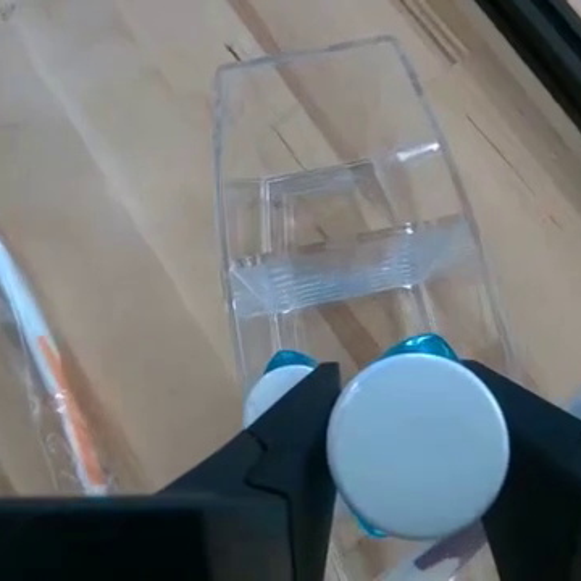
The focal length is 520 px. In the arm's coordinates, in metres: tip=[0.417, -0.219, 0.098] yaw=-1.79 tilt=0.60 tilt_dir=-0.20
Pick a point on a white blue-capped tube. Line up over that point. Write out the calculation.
White blue-capped tube: pixel (417, 436)
Where the gripper would land: (405, 377)
Error right in the image ≈ -0.002 m
Error up in the image ≈ -0.011 m
Image right, in the arm's axes = (cos(yaw), sin(yaw)) = (cos(-1.79), sin(-1.79)) = (-0.217, -0.976)
Image up, in the arm's axes = (-sin(yaw), cos(yaw)) = (0.976, -0.217)
Move = error right × image right + error up × image up = -0.002 × (-0.217, -0.976) + (-0.011) × (0.976, -0.217) = (-0.010, 0.004) m
Goal = tip + move = (0.417, -0.219) + (-0.010, 0.004) = (0.407, -0.215) m
Length of the move = √((-0.010)² + 0.004²) = 0.011 m
Already lined up (within 0.02 m)? 0.011 < 0.02, so yes
